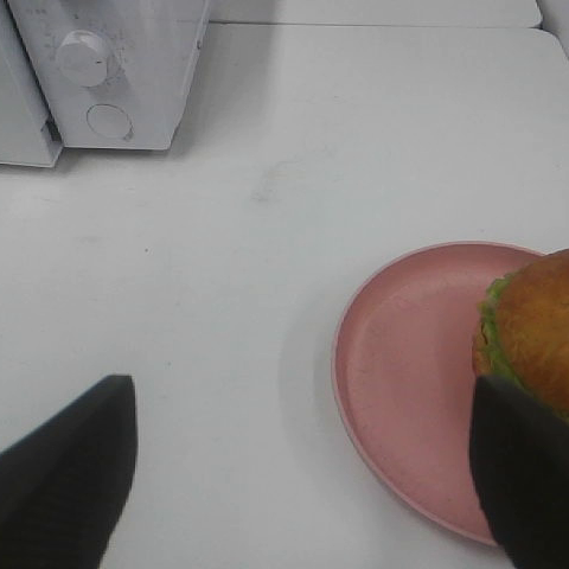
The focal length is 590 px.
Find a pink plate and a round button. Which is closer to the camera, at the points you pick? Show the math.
Pink plate: pixel (404, 376), depth ≈ 37.9 cm
Round button: pixel (109, 121), depth ≈ 49.3 cm
Comparison: 37.9 < 49.3
Closer: pink plate
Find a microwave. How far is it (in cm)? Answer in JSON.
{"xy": [33, 77], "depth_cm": 47.1}
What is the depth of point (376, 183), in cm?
50.8
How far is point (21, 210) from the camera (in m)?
0.49
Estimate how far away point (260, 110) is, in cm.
57.6
